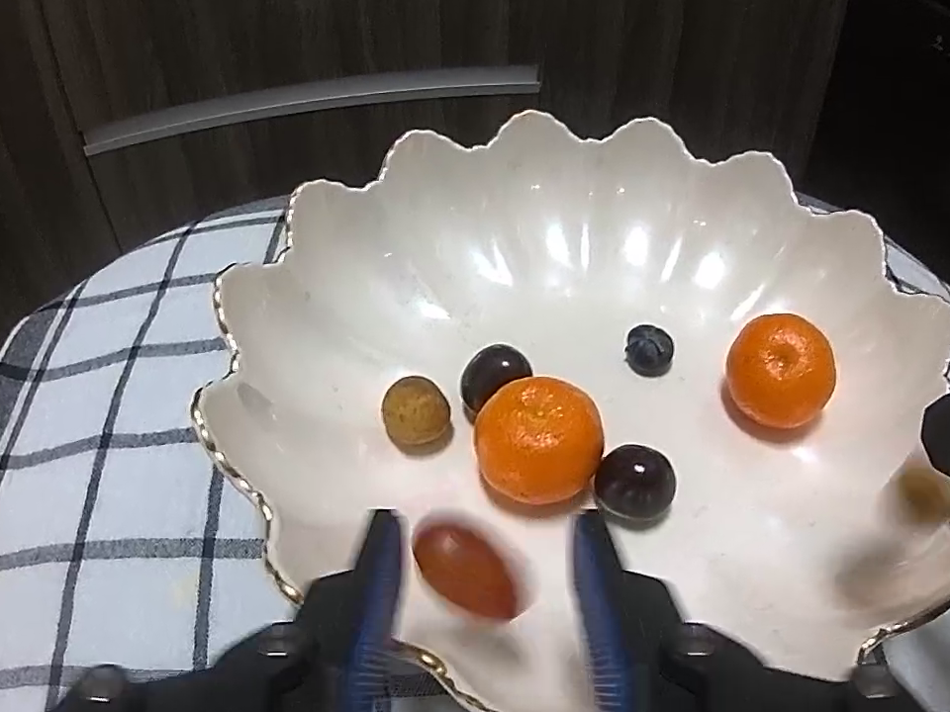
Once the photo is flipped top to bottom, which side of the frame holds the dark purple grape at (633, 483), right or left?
Right
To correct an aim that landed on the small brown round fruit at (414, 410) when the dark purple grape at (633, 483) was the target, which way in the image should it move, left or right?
Right
